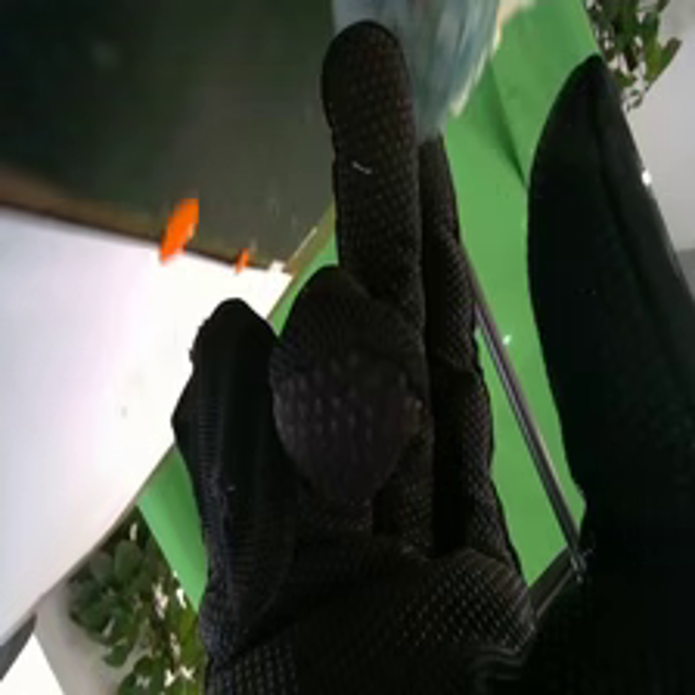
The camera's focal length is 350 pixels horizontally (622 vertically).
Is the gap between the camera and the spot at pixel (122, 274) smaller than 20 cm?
Yes.
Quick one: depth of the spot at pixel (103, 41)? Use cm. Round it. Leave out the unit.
7
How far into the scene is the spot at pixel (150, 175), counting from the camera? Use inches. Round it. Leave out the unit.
4
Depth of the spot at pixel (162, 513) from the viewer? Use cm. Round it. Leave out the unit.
134
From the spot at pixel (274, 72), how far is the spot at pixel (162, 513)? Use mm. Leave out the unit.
1471
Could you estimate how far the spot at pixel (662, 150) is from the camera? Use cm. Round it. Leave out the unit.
303
